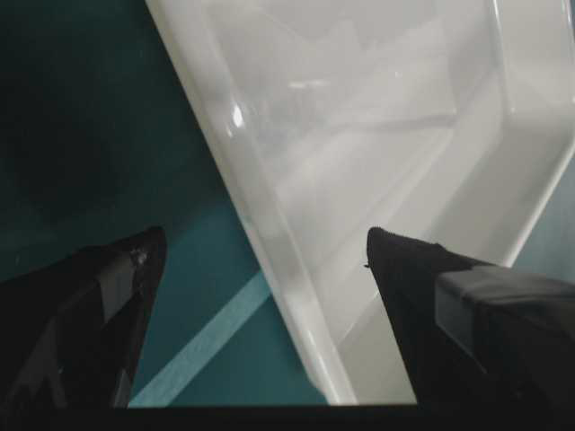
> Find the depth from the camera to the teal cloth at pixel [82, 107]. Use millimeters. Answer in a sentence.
Looking through the camera, the teal cloth at pixel [82, 107] is about 157 mm away.
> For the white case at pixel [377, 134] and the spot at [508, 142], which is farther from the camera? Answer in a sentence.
Seen from the camera, of the white case at pixel [377, 134] and the spot at [508, 142] the further one is the spot at [508, 142].
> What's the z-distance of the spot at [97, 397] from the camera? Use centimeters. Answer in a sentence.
Seen from the camera, the spot at [97, 397] lies at a depth of 11.9 cm.
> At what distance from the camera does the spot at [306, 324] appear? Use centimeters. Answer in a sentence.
Looking through the camera, the spot at [306, 324] is about 18.3 cm away.
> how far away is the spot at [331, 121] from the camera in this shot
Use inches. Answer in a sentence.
Relative to the camera, the spot at [331, 121] sits at a depth of 9.4 in.
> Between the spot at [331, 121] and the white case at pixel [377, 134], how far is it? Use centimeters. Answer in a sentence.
Between the white case at pixel [377, 134] and the spot at [331, 121], the distance is 3.6 cm.
